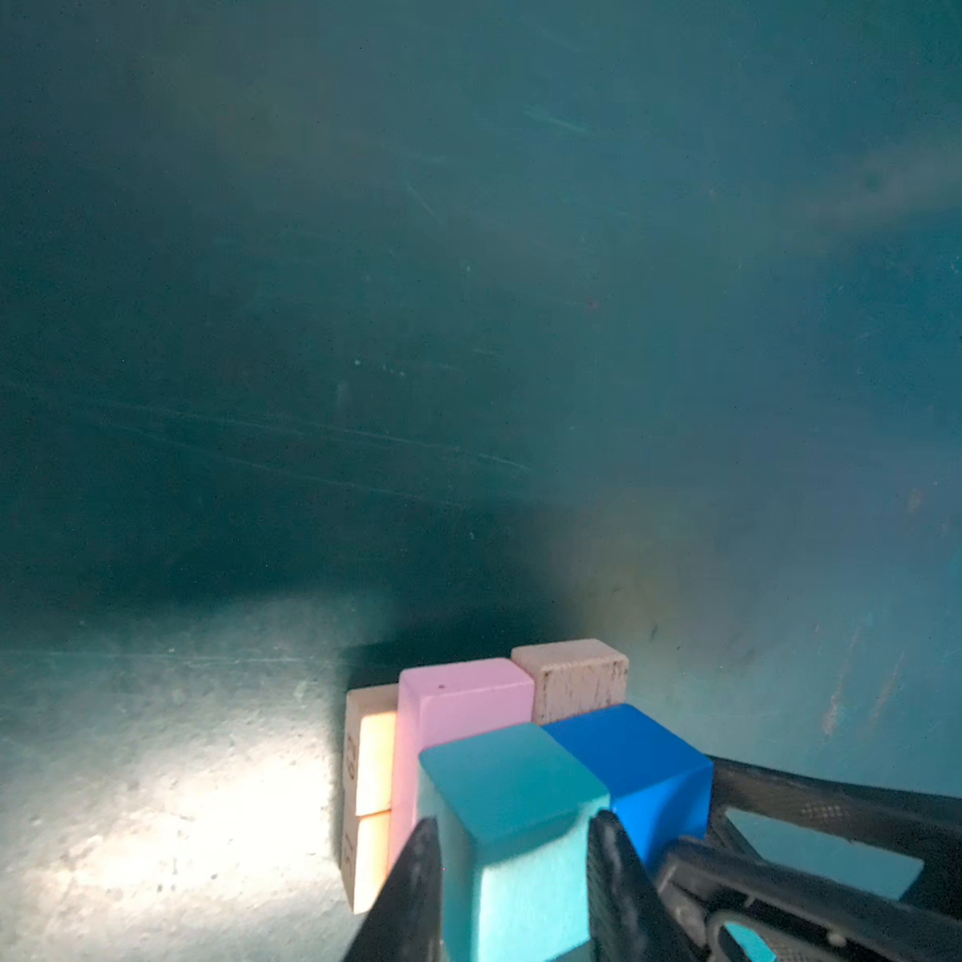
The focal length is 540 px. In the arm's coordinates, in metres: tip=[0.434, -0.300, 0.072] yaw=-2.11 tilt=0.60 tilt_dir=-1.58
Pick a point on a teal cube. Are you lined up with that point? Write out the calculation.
Teal cube: pixel (510, 796)
Where the gripper would land, going straight down: (509, 836)
Error right in the picture ~ 0.004 m
Error up in the picture ~ 0.000 m
Picture right, in the arm's axes = (cos(yaw), sin(yaw)) = (cos(-2.11), sin(-2.11)) = (-0.513, -0.858)
Picture up, in the arm's axes = (-sin(yaw), cos(yaw)) = (0.858, -0.513)
Move = error right * picture right + error up * picture up = 0.004 * (-0.513, -0.858) + 0.000 * (0.858, -0.513) = (-0.002, -0.003) m
Target = tip + move = (0.434, -0.300) + (-0.002, -0.003) = (0.432, -0.303) m
Distance to move = sqrt((-0.002)**2 + (-0.003)**2) = 0.004 m
Lined up (within 0.02 m)? 0.004 < 0.02, so yes
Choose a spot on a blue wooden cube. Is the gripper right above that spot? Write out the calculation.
Blue wooden cube: pixel (654, 770)
Where the gripper would land, going straight down: (509, 836)
Error right in the picture ~ 0.042 m
Error up in the picture ~ -0.005 m (measured parallel to the ground, though from here the point appears above the landing spot)
Picture right, in the arm's axes = (cos(yaw), sin(yaw)) = (cos(-2.11), sin(-2.11)) = (-0.513, -0.858)
Picture up, in the arm's axes = (-sin(yaw), cos(yaw)) = (0.858, -0.513)
Move = error right * picture right + error up * picture up = 0.042 * (-0.513, -0.858) + (-0.005) * (0.858, -0.513) = (-0.026, -0.033) m
Target = tip + move = (0.434, -0.300) + (-0.026, -0.033) = (0.408, -0.333) m
Distance to move = sqrt((-0.026)**2 + (-0.033)**2) = 0.042 m
Lined up (within 0.02 m)? 0.042 >= 0.02, so no
